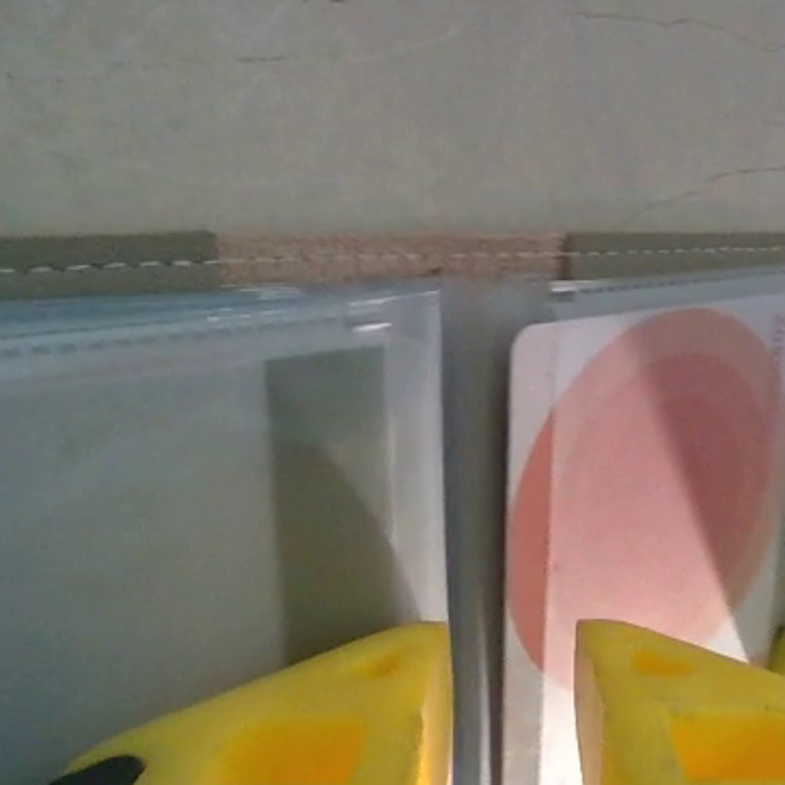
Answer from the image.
### Work out where to send the fingers, relative to themselves, to reach the pink card. I need it in meters.
Looks like 0.018 m to the right, 0.016 m up and 0.026 m forward.

